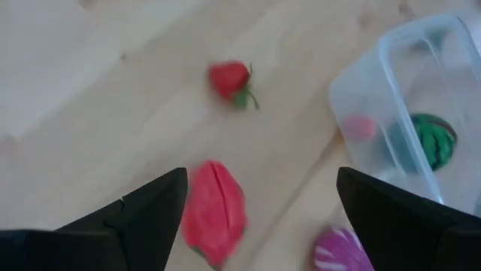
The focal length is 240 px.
How far ahead of the fingertips, along the approach axis, is the small strawberry at x=230, y=79?
1) 29 centimetres
2) 11 centimetres
3) 47 centimetres
4) 18 centimetres
2
The small strawberry at x=230, y=79 sits on which side of the fingers, left or right?
1) left
2) right
1
Which way, up or down in the wrist camera picture, should the jaws move so they point straight at the small strawberry at x=230, y=79?
1) up
2) down
1
